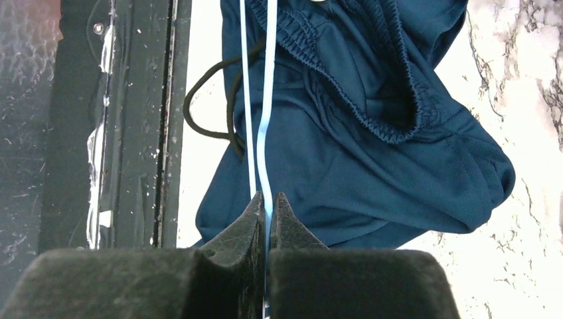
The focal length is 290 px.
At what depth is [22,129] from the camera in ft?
1.008

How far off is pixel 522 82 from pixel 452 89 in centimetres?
6.9

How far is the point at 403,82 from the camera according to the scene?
0.250m

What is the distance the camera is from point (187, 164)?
29.6 centimetres

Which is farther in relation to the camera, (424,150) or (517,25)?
(517,25)

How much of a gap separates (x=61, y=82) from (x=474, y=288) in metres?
0.472

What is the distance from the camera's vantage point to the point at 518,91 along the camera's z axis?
11.14 inches

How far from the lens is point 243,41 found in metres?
0.287

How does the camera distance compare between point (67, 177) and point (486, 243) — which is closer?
point (486, 243)

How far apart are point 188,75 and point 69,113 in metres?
0.136

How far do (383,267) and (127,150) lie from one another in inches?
12.66

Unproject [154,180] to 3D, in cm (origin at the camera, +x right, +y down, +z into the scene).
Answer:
(-13.4, 2.0, 29.8)

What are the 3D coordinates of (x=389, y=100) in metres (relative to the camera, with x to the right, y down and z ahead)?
(0.100, -0.058, 0.271)

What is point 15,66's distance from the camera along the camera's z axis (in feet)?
1.031

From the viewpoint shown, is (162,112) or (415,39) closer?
(415,39)

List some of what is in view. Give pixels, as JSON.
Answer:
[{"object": "thin black cord", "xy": [188, 107]}]

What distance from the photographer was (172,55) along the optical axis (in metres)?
0.309

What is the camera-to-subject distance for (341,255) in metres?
0.034
